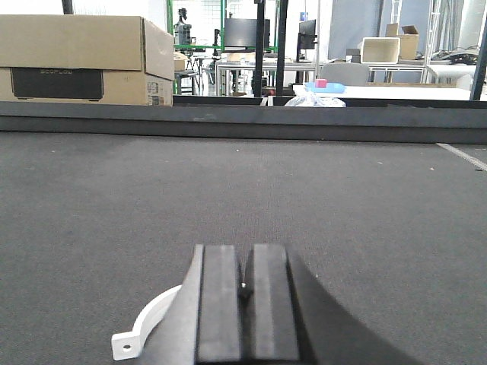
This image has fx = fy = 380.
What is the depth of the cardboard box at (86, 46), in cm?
91.7
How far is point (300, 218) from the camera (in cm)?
52.6
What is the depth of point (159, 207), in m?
0.560
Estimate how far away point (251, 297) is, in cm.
8.8
